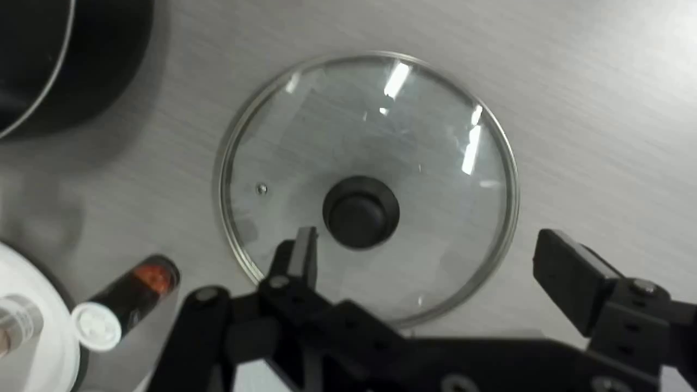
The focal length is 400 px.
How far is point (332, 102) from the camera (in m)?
0.32
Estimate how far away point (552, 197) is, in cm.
32.1
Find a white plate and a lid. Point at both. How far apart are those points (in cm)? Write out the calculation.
White plate: at (40, 368), depth ≈ 43.7 cm
Lid: at (368, 155), depth ≈ 33.1 cm
Gap in the image plane ≈ 41.7 cm
Depth gap = 43.7 - 33.1 = 10.6 cm
Straight-line distance = √(gap in the image plane² + depth gap²) = √(41.7² + 10.6²) = 43.0 cm
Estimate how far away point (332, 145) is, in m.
0.33
